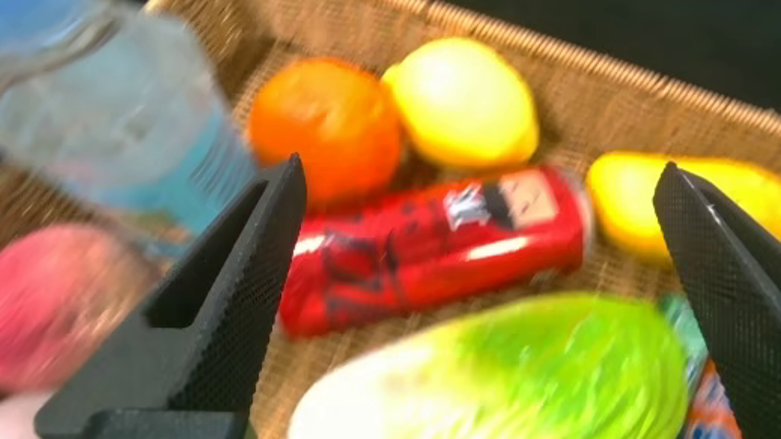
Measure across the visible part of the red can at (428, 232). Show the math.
Real span ≈ 5.4 cm
Edge pixels: (418, 191), (445, 302)
Span in the image = sqrt((445 - 418)^2 + (302 - 191)^2) = 114 px
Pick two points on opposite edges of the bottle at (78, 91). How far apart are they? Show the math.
Real span ≈ 5.7 cm
Edge pixels: (25, 165), (140, 9)
Span in the image = sqrt((140 - 25)^2 + (165 - 9)^2) = 194 px
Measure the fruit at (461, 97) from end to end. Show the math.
Real span ≈ 7.2 cm
Edge pixels: (435, 41), (494, 166)
Span in the image = sqrt((494 - 435)^2 + (166 - 41)^2) = 138 px
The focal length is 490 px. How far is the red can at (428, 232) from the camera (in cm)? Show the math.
Distance from the camera = focal length * real span / span in the image = 490 * 5.4 / 114 = 23.2 cm
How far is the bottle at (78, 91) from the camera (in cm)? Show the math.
Distance from the camera = focal length * real span / span in the image = 490 * 5.7 / 194 = 14.4 cm
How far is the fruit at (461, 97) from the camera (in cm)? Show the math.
Distance from the camera = focal length * real span / span in the image = 490 * 7.2 / 138 = 25.6 cm
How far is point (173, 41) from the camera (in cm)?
15.2
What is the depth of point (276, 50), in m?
0.325
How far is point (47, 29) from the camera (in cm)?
11.9
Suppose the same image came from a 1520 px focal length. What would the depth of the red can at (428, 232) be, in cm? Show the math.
Distance from the camera = focal length * real span / span in the image = 1520 * 5.4 / 114 = 72.0 cm
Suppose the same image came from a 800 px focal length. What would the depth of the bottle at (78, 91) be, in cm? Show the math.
Distance from the camera = focal length * real span / span in the image = 800 * 5.7 / 194 = 23.5 cm
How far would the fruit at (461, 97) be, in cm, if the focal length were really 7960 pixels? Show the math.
Distance from the camera = focal length * real span / span in the image = 7960 * 7.2 / 138 = 415.3 cm
